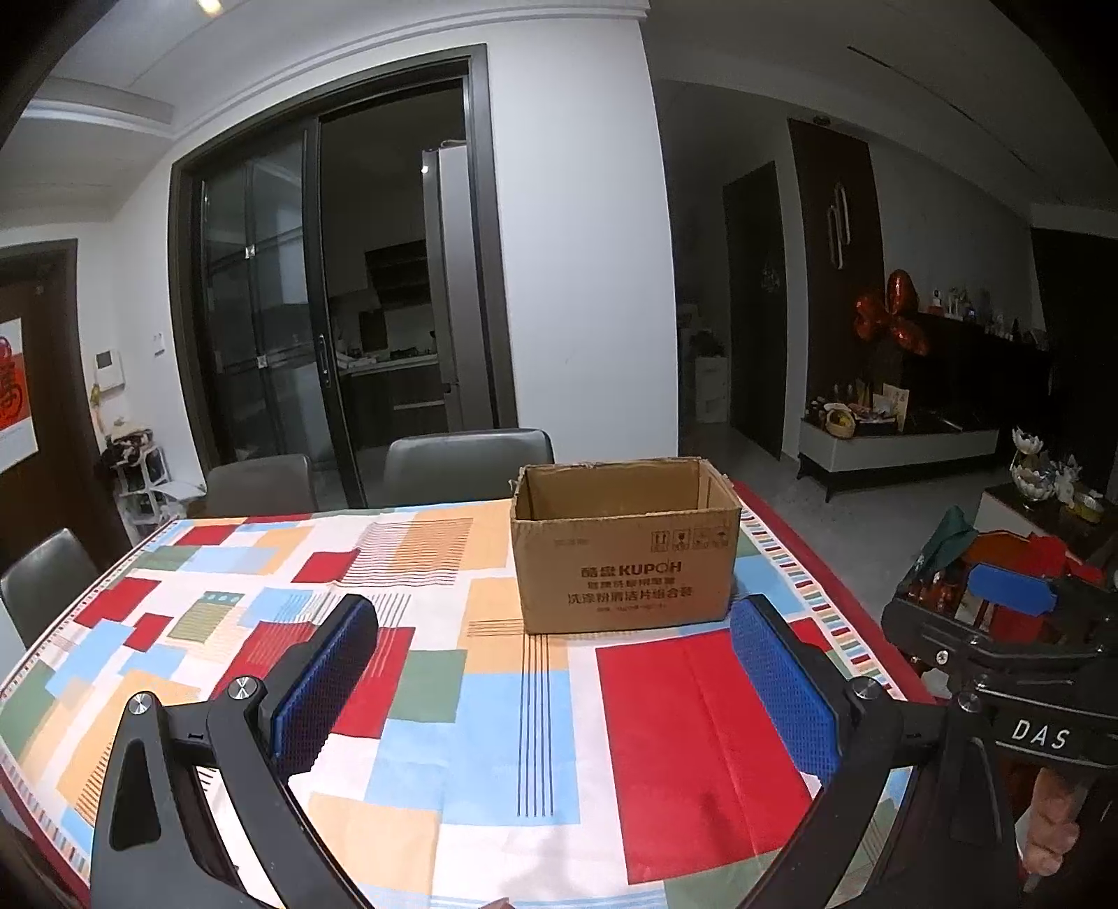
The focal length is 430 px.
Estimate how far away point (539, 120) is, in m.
1.13
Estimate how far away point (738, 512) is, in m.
0.40
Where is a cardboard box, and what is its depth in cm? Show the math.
Position in the image: (634, 544)
Opposite edges: (513, 552), (736, 539)
Apparent size = sqrt((736 - 513)^2 + (552 - 539)^2) = 223 px
True size: about 22.6 cm
Distance from the camera = focal length * true size / apparent size = 430 * 22.6 / 223 = 43.6 cm
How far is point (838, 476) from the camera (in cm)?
215.8
